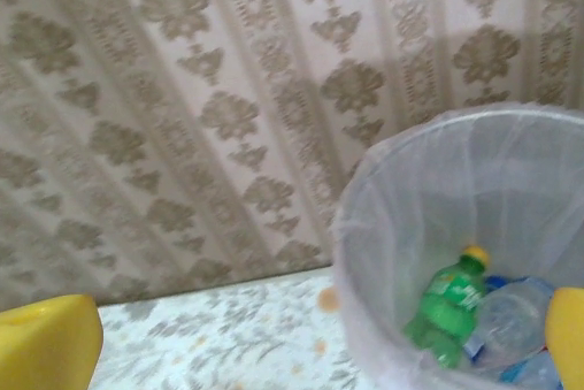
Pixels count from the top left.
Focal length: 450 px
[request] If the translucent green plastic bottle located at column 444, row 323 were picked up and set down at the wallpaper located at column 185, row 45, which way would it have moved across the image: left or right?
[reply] Left
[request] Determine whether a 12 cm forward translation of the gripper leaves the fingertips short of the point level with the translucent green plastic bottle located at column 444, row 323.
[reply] Yes
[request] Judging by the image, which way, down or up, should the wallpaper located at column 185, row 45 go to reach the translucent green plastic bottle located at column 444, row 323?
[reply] Down
